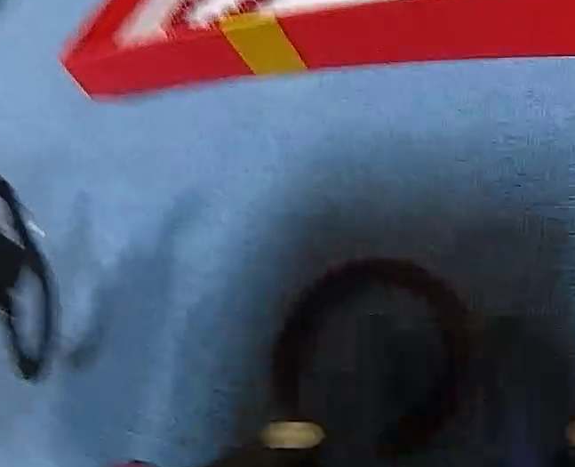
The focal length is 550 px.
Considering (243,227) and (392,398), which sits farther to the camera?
(243,227)

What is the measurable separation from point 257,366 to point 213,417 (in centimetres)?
1.9

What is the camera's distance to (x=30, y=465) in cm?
17.5

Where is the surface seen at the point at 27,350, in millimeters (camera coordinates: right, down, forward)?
(-107, 47, 200)

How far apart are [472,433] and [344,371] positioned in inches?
1.41

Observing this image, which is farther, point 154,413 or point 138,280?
point 138,280

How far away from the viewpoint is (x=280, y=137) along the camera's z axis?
189mm

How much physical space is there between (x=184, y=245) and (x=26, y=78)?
0.258 meters

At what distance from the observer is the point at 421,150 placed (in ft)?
0.517

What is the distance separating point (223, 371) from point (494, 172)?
9.5 cm

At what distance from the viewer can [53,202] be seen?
0.794 feet

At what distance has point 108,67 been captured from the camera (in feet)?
0.793

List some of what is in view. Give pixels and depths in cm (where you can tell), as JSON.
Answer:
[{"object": "dark red bracelet", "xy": [374, 345]}, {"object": "tray", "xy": [472, 28], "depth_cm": 15.6}]

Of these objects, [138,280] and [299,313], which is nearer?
[299,313]

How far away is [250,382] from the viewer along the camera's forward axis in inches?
5.76

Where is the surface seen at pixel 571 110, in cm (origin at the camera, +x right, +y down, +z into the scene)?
(8.1, -3.6, 14.0)

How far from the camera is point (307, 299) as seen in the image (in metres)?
0.150

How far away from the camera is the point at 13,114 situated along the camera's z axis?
32.9 cm
